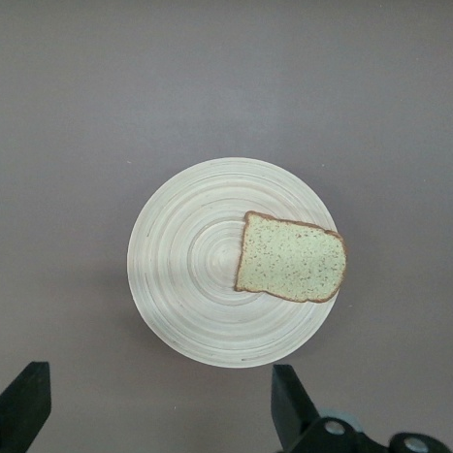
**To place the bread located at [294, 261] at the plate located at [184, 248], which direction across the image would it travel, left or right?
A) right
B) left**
B) left

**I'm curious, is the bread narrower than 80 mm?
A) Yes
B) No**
B) No

